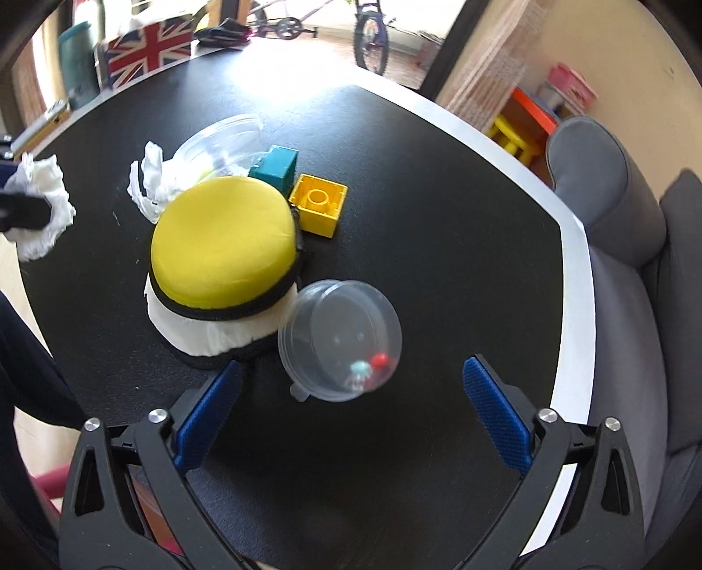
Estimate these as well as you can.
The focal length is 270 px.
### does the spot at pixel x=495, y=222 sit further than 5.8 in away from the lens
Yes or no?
yes

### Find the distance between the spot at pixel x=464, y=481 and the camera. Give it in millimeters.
122 mm

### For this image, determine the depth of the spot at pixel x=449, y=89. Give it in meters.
1.020 m

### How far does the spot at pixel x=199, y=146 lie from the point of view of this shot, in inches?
5.0 in

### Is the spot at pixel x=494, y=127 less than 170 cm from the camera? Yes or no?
yes

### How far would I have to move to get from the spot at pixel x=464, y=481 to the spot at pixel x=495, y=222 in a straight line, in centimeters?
22.8 cm

